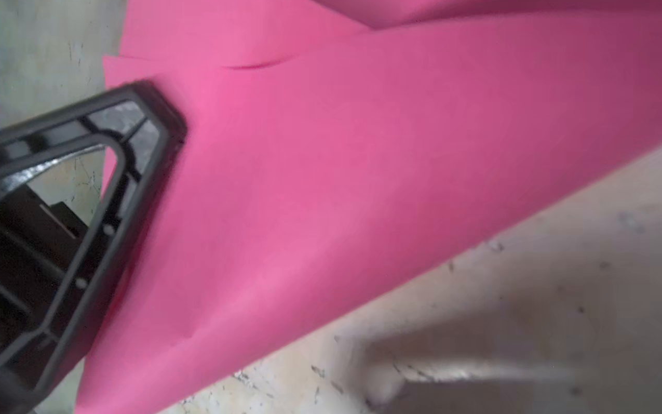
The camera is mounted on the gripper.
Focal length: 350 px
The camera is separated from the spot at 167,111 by 8 cm.
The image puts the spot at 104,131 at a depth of 8 cm.
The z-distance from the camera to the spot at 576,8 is 7 cm.
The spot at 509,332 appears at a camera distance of 8 cm.
